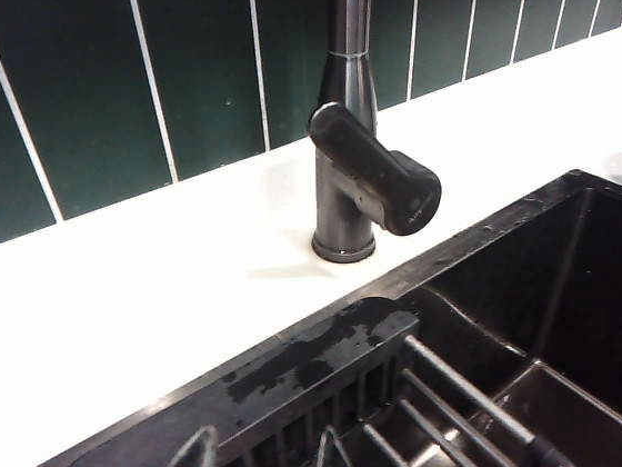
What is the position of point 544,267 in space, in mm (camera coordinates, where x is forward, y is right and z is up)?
(447, 208, -30)

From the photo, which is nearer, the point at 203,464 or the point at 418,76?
the point at 203,464

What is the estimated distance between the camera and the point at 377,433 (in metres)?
0.325

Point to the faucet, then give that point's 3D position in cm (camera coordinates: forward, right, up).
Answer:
[347,146], at (24.1, 1.7, 4.2)

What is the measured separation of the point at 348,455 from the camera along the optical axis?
0.323m

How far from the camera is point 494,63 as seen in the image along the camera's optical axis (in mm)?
526

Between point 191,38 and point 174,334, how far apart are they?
0.613 feet

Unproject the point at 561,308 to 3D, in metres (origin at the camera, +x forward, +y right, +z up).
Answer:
(0.489, 0.244, -0.073)

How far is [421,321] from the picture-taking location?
0.360m

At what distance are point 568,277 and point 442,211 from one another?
0.495 ft

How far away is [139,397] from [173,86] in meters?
0.192

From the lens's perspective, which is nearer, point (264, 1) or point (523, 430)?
point (523, 430)

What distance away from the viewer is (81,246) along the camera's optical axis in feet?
1.065

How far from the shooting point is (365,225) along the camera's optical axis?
14.03 inches

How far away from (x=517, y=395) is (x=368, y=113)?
348 millimetres

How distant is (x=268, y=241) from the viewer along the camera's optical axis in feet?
1.296

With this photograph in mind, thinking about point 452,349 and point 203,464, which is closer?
point 203,464

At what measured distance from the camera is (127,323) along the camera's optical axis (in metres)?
0.329
